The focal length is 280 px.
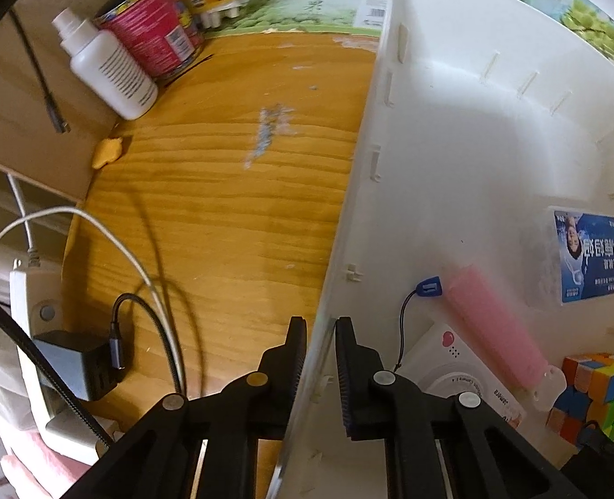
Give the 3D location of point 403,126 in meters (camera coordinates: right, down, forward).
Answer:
(0.062, -0.081, 0.159)

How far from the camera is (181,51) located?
0.184m

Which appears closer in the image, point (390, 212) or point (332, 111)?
point (390, 212)

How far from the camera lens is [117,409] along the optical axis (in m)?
0.157

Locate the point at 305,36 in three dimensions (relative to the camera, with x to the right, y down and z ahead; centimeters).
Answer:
(-0.3, -18.9, 19.1)

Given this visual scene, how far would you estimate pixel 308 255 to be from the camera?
158 mm

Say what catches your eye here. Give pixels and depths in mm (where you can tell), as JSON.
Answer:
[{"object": "blue-labelled box", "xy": [588, 260]}, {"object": "pink tube", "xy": [495, 322], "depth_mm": 122}, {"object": "colour cube", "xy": [598, 394]}]

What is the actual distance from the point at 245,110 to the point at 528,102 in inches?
9.27

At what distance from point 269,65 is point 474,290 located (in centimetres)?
22.0

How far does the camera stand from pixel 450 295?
132mm

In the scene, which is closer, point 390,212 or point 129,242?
point 390,212

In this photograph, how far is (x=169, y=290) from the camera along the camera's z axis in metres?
0.166

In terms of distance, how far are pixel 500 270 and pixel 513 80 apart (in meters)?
0.163

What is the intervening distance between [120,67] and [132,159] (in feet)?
0.270

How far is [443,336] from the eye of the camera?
4.76 inches

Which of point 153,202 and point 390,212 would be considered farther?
point 153,202

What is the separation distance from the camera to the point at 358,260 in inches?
5.75

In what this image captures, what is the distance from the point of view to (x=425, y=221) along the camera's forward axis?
14.6 centimetres
